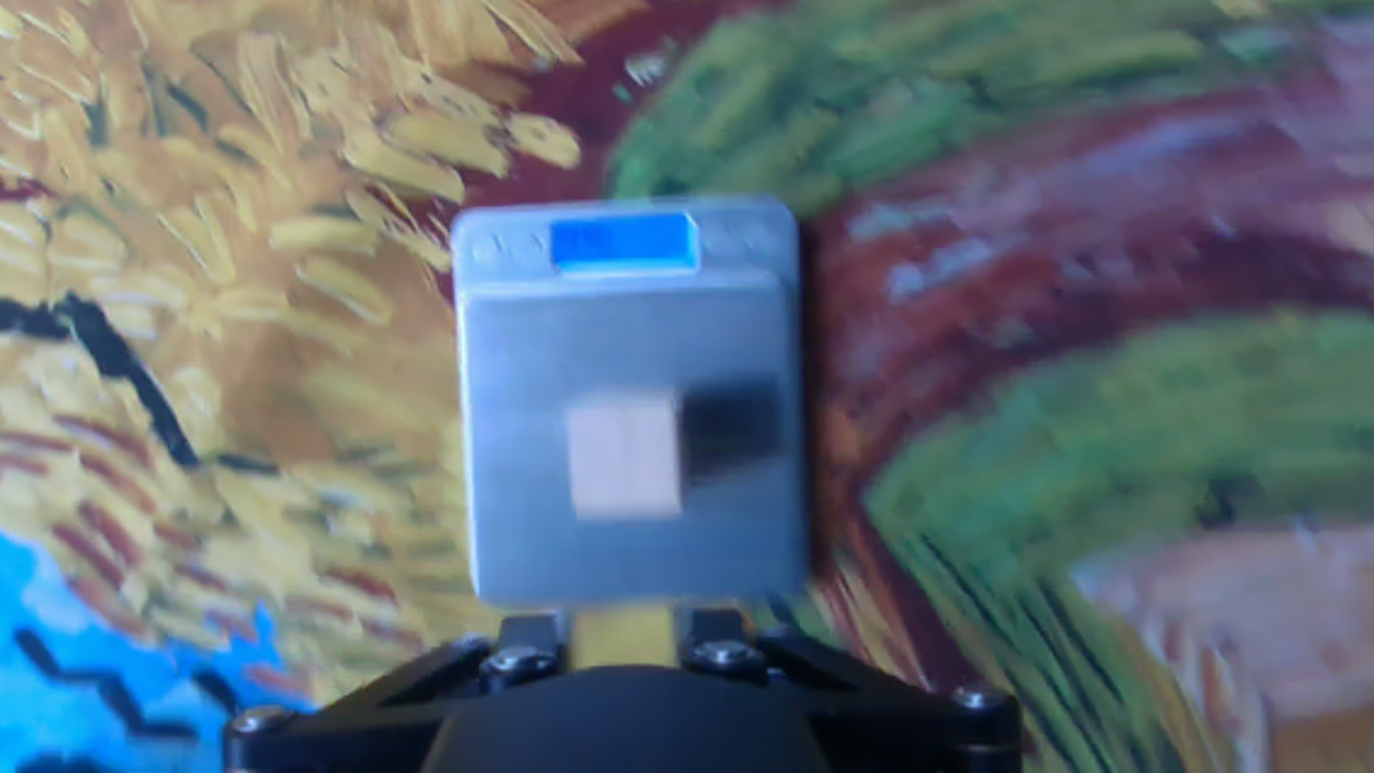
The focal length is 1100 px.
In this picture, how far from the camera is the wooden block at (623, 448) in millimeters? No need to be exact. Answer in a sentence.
Looking through the camera, the wooden block at (623, 448) is about 330 mm away.
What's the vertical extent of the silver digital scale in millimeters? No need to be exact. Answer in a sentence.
The silver digital scale rises 18 mm from the table.
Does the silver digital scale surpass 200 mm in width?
no
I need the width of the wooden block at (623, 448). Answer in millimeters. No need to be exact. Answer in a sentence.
The wooden block at (623, 448) has a width of 33 mm.
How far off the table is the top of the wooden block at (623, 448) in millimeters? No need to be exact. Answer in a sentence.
The top of the wooden block at (623, 448) is 19 mm above the table.
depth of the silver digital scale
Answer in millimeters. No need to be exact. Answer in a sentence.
The silver digital scale has a depth from the camera of 331 mm.
